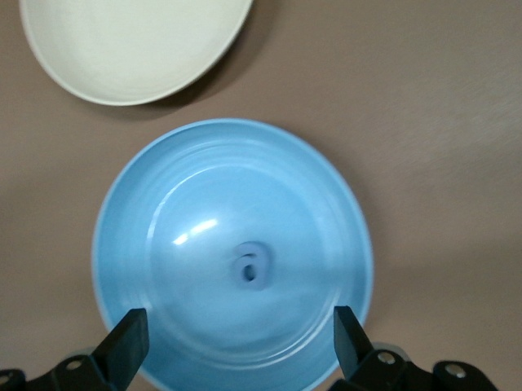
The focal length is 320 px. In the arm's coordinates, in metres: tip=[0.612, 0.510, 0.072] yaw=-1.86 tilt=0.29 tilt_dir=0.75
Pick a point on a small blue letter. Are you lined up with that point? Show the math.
Small blue letter: at (251, 268)
Going straight down, the gripper lands at: (270, 281)
Offset right in the picture: about -0.015 m
Offset up in the picture: about 0.008 m
Picture right, in the arm's axes = (cos(yaw), sin(yaw)) = (cos(-1.86), sin(-1.86)) = (-0.285, -0.958)
Picture up, in the arm's axes = (-sin(yaw), cos(yaw)) = (0.958, -0.285)
Move = offset right * picture right + offset up * picture up = -0.015 * (-0.285, -0.958) + 0.008 * (0.958, -0.285) = (0.012, 0.012) m
Goal = tip + move = (0.612, 0.510) + (0.012, 0.012) = (0.624, 0.522) m
Distance to move = sqrt(0.012^2 + 0.012^2) = 0.017 m
Lined up (within 0.02 m)? 0.017 < 0.02, so yes
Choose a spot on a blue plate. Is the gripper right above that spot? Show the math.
Blue plate: at (163, 204)
Going straight down, the gripper lands at: (270, 281)
Offset right in the picture: about -0.084 m
Offset up in the picture: about 0.057 m
Picture right, in the arm's axes = (cos(yaw), sin(yaw)) = (cos(-1.86), sin(-1.86)) = (-0.285, -0.958)
Picture up, in the arm's axes = (-sin(yaw), cos(yaw)) = (0.958, -0.285)
Move = offset right * picture right + offset up * picture up = -0.084 * (-0.285, -0.958) + 0.057 * (0.958, -0.285) = (0.079, 0.064) m
Goal = tip + move = (0.612, 0.510) + (0.079, 0.064) = (0.691, 0.574) m
Distance to move = sqrt(0.079^2 + 0.064^2) = 0.102 m
Lined up (within 0.02 m)? 0.102 >= 0.02, so no
